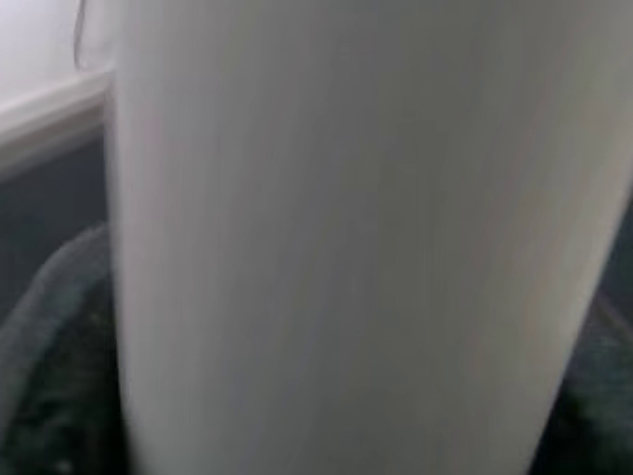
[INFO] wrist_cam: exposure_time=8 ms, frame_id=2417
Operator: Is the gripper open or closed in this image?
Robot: This cannot be determined, because no gripper jaws are clearly visible.
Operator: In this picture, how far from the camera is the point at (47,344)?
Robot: 6 cm
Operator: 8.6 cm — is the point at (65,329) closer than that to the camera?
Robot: yes
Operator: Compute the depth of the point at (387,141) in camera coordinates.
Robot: 5 cm
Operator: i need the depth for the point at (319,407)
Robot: 6 cm
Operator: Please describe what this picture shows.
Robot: The picture is a blurry close-up of a smooth, pale grey or white object that narrows towards the bottom, with dark, textured shapes on either side and a white wall with a pale strip along its base at the upper left.
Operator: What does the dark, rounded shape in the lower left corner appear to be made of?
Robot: It appears to be made of a soft, fabric-like material.
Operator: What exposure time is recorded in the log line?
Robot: The recorded exposure time is 8 ms.
